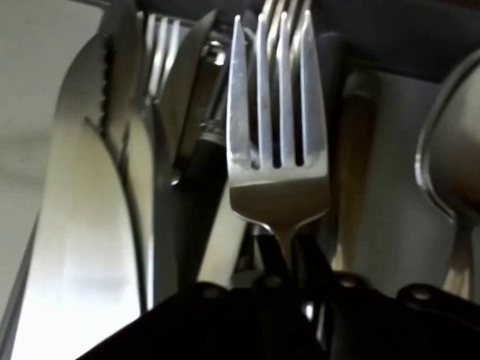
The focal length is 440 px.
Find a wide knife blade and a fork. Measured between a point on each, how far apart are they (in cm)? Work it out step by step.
Wide knife blade: at (81, 305), depth ≈ 18.5 cm
Fork: at (278, 188), depth ≈ 16.7 cm
Difference in the image plane ≈ 9.3 cm
Depth difference = 18.5 - 16.7 = 1.8 cm
Distance = √(difference in the image plane² + depth difference²) = √(9.3² + 1.8²) = 9.5 cm
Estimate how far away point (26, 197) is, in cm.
21.7
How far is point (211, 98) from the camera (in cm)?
21.4
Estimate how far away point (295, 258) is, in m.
0.158
